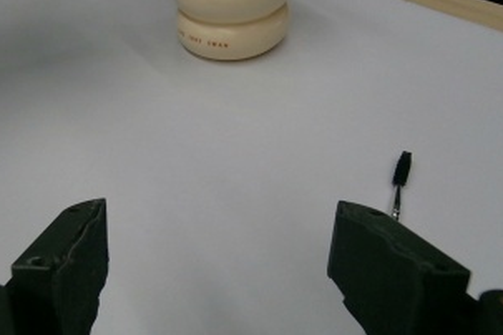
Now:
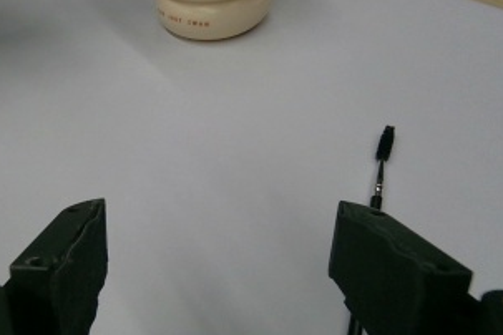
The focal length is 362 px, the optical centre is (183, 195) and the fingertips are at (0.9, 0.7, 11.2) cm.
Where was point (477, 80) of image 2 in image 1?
[494, 106]
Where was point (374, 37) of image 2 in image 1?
[390, 62]
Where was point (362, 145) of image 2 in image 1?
[378, 169]
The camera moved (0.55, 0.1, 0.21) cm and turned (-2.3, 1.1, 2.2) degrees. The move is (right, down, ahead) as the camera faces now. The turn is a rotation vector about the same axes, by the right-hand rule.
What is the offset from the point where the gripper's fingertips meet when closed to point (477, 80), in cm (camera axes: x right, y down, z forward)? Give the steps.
In image 1: (494, 106)
Lens distortion: small
With the camera's turn undone = (494, 106) rotated by (2.3, -1.1, -2.2) degrees = (482, 80)
Shift in x = 482 - 477 = 5 px, too small to triangulate
Depth ≈ 24.3 cm
Right of the camera ≈ 19.9 cm
Down from the camera ≈ -7.8 cm
Offset = (right, down, depth) - fingertips = (19.9, -7.8, 24.3) - (0.9, 0.7, 11.2) = (19.0, -8.5, 13.1) cm
Is that point where the fingertips would close? no
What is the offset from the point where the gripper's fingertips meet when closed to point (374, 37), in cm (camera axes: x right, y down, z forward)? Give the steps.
In image 1: (390, 62)
Lens distortion: small
With the camera's turn undone = (390, 62) rotated by (2.3, -1.1, -2.2) degrees = (379, 39)
Shift in x = 379 - 374 = 5 px, too small to triangulate
Depth ≈ 28.7 cm
Right of the camera ≈ 15.3 cm
Down from the camera ≈ -12.7 cm
Offset = (right, down, depth) - fingertips = (15.3, -12.7, 28.7) - (0.9, 0.7, 11.2) = (14.4, -13.4, 17.5) cm
Is that point where the fingertips would close? no
